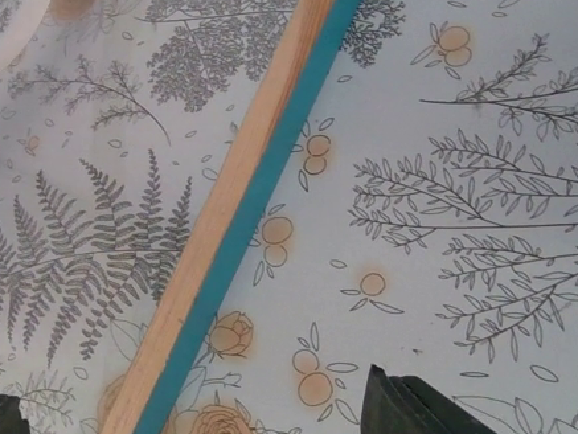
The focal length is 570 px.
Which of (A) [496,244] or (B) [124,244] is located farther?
(B) [124,244]

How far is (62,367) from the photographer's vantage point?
248 millimetres

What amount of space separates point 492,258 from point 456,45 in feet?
0.260

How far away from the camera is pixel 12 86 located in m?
0.311

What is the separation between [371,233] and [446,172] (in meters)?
0.033

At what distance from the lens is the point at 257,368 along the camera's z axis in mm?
216

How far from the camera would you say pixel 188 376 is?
0.225 metres

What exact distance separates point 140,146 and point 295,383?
0.428 feet

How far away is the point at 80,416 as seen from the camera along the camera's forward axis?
23.8 centimetres

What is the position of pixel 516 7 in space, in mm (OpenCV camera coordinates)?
(78, -74, 217)

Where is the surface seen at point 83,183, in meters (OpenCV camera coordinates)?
(-0.102, -0.017, 0.271)

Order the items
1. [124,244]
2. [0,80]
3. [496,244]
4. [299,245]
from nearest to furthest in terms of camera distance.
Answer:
[496,244]
[299,245]
[124,244]
[0,80]

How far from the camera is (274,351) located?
0.215 m

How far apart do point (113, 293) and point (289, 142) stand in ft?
0.338

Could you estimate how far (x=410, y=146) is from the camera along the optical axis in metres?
0.217

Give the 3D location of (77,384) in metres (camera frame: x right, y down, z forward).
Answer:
(-0.095, 0.076, 0.242)

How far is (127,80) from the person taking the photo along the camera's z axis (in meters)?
0.277

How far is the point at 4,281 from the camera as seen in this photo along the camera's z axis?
275 millimetres

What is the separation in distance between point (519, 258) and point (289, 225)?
79 millimetres

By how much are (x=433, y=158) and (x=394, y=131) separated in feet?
0.058

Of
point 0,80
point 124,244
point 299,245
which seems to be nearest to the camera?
point 299,245

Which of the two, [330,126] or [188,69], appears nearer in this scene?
[330,126]

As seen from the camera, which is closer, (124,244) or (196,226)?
(196,226)
